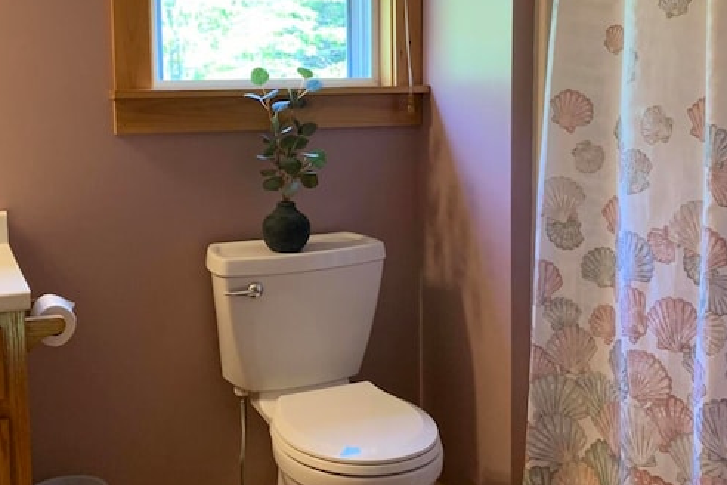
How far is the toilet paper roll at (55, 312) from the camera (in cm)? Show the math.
Edge pixels: (53, 293), (53, 348)
Physical span ≈ 11.5 cm
Span in the image = 348 - 293 = 55 px
Focal length ≈ 940 px
Depth = focal length · physical span / span in the image = 940 · 11.5 / 55 = 196.5 cm
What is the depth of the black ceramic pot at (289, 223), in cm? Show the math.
Edge pixels: (286, 199), (286, 254)
Physical span ≈ 13.9 cm
Span in the image = 254 - 199 = 55 px
Depth = focal length · physical span / span in the image = 940 · 13.9 / 55 = 237.6 cm
